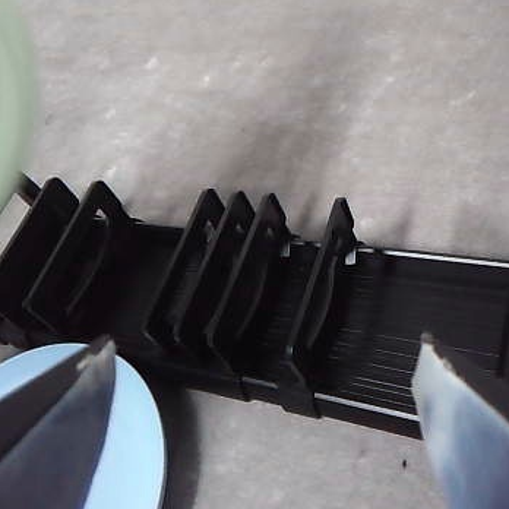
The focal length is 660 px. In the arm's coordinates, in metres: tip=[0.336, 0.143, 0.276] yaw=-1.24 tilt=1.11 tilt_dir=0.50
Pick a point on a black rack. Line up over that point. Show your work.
Black rack: pixel (231, 307)
Spot straight below the gripper: below the picture
Error right in the picture ≈ -0.080 m
Error up in the picture ≈ 0.145 m
Picture right, in the arm's axes = (cos(yaw), sin(yaw)) = (cos(-1.24), sin(-1.24)) = (0.325, -0.946)
Picture up, in the arm's axes = (-sin(yaw), cos(yaw)) = (0.946, 0.325)
Move = error right × picture right + error up × picture up = -0.080 × (0.325, -0.946) + 0.145 × (0.946, 0.325) = (0.111, 0.123) m
New position = tip + move = (0.336, 0.143) + (0.111, 0.123) = (0.447, 0.266) m
Length of the move = √(0.111² + 0.123²) = 0.166 m
Lined up to begin with (within 0.02 m)? 0.166 ≥ 0.02, so no
